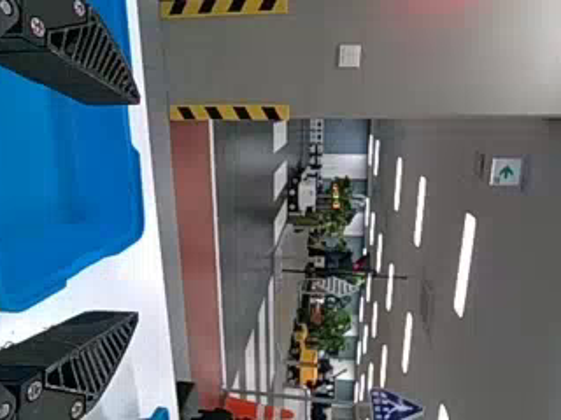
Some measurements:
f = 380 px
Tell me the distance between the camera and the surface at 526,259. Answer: 3.16 m
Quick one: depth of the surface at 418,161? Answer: 7.08 m
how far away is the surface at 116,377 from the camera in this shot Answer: 0.60 m
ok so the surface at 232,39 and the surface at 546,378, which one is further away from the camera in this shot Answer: the surface at 546,378
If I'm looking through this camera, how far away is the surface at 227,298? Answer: 4.16 m
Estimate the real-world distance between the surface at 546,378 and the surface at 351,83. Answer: 2.63 m
